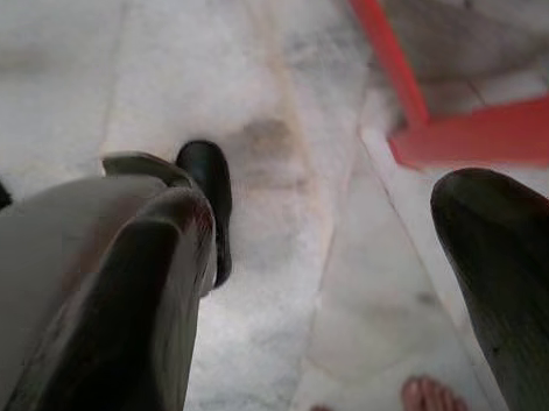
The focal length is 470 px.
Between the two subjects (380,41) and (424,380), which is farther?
(424,380)

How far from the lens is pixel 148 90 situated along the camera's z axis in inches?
22.86

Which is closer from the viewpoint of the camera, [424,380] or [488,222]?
[488,222]

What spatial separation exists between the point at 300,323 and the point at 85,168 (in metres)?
0.347

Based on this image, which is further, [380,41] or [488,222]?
[380,41]

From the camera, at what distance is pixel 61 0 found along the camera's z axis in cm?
55.8

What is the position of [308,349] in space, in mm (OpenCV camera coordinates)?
(45, 195, 650)

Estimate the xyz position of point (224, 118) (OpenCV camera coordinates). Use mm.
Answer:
(-63, -110, 591)

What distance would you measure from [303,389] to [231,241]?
0.230 m

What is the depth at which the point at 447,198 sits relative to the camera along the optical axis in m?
0.094

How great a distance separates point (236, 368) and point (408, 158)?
1.175 ft

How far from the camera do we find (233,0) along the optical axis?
0.566 metres

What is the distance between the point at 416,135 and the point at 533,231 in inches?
17.88

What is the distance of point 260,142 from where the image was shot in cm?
59.8

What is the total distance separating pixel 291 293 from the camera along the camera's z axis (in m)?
0.635

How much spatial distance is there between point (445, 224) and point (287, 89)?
0.515 metres

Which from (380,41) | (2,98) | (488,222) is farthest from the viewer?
(2,98)

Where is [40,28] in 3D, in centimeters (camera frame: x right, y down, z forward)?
(-28.9, -21.8, 56.2)

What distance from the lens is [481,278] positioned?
3.19 inches

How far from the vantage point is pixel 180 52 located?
1.884 feet

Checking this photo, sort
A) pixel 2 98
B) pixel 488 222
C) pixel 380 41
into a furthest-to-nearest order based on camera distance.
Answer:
pixel 2 98 > pixel 380 41 > pixel 488 222

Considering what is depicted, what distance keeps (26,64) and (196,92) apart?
0.706 feet

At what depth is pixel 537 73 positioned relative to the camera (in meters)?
0.595
